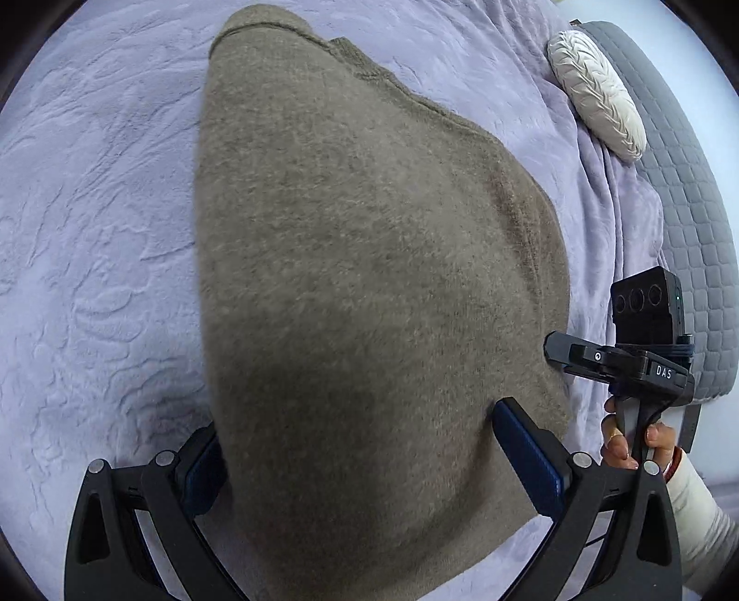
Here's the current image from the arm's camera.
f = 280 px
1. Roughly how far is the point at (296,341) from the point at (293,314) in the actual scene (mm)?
roughly 8 millimetres
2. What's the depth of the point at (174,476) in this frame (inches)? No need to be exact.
roughly 2 inches
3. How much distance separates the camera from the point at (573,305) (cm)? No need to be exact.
roughly 24 centimetres
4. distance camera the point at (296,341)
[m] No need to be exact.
roughly 0.07 metres
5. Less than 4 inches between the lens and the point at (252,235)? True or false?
true
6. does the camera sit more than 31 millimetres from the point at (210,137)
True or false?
true
